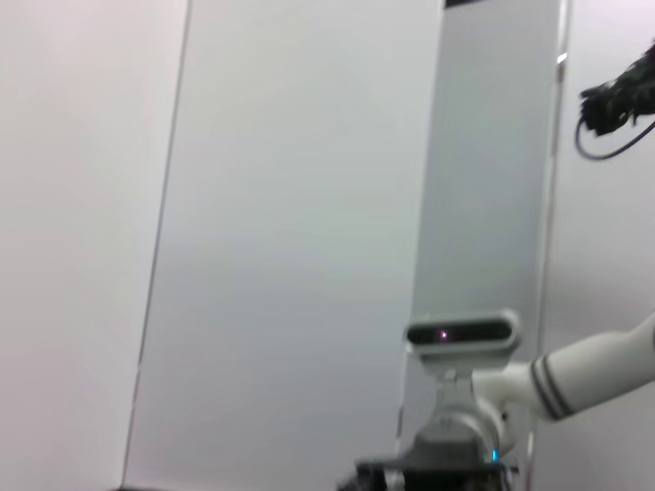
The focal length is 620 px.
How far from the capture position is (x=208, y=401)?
0.905m

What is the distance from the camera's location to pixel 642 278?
93.7 centimetres

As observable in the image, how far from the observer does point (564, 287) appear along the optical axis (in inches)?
37.18

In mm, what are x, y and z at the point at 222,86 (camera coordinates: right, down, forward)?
(-148, -245, 944)

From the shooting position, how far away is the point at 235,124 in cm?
94.0

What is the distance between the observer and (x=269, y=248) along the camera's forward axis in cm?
92.2

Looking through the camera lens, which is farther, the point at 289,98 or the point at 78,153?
the point at 289,98

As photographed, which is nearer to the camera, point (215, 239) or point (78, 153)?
point (78, 153)

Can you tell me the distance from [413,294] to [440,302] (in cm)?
6.7

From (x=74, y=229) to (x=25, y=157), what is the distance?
0.115 m

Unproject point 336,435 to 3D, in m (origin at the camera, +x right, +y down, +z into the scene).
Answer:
(0.022, 0.268, 0.893)

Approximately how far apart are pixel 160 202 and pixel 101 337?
0.740 ft

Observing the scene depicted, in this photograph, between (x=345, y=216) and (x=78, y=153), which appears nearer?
(x=78, y=153)

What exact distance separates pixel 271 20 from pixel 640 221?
0.631 metres

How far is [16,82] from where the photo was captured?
60.9cm

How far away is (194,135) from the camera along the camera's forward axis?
3.088 feet

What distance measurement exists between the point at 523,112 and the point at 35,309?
744mm

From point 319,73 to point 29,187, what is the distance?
467mm

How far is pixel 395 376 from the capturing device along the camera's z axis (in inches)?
35.49

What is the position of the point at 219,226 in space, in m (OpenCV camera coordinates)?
(-0.151, -0.032, 0.928)

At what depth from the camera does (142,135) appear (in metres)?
0.853
